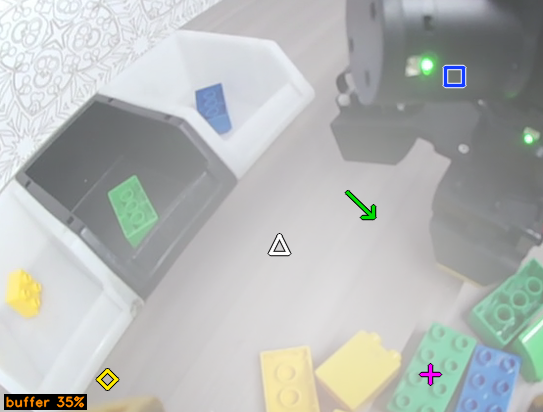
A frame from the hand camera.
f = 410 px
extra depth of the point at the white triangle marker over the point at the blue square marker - 195 mm
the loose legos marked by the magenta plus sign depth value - 212 mm
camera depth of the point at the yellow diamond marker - 272 mm
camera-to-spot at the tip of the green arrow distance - 312 mm
